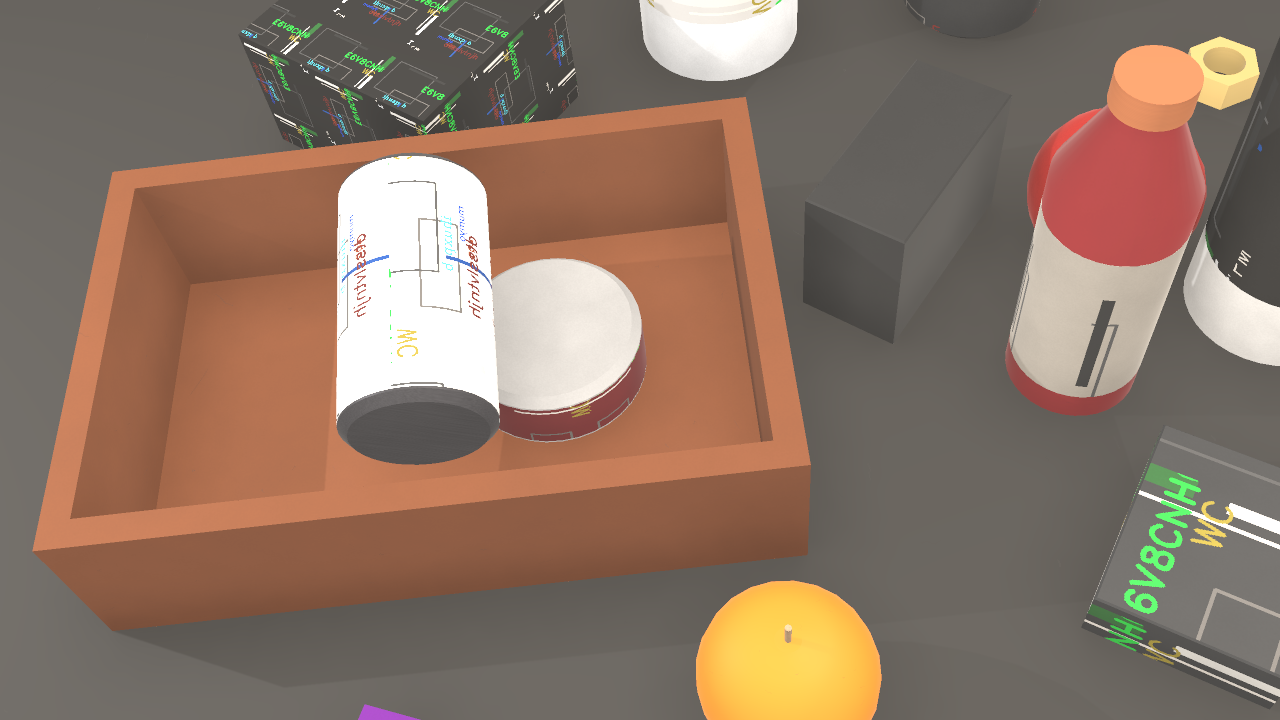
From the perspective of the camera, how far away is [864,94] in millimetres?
717

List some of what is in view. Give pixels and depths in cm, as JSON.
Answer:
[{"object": "can", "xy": [564, 349], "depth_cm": 58.9}]

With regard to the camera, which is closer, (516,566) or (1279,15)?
(516,566)

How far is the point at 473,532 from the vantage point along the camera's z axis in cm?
52.5

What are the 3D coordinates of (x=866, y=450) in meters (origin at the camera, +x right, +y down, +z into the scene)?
(0.101, 0.040, 0.590)

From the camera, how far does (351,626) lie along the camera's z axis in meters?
0.562

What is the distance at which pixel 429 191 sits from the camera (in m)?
0.563

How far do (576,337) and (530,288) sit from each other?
1.45 inches

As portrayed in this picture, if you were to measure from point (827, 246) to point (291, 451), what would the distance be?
26.3cm

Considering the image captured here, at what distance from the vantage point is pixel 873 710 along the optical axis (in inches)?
19.14

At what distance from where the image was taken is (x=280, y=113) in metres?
0.713

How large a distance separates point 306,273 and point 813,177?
10.40 inches

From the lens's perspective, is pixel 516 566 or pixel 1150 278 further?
pixel 516 566

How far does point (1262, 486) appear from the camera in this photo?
532 mm

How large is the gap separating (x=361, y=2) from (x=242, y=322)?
174 millimetres

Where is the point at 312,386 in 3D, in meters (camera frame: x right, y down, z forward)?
(-0.156, 0.013, 0.633)

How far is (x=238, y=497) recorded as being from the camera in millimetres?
601
